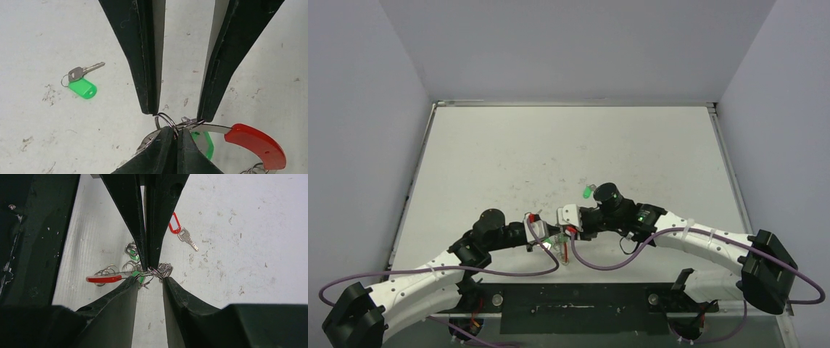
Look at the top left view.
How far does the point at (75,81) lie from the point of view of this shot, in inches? Approximately 14.8 inches.
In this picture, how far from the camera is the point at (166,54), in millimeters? Approximately 350 millimeters.
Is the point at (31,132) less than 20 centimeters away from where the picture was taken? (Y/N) N.
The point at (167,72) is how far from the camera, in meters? Approximately 0.335 meters.
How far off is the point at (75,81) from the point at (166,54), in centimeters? Approximately 12.9 centimeters.
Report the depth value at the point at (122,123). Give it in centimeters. Approximately 31.8 centimeters.
